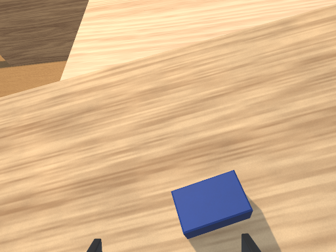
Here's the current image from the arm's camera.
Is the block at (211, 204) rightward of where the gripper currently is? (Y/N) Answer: Y.
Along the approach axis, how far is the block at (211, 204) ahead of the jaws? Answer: 7 mm.
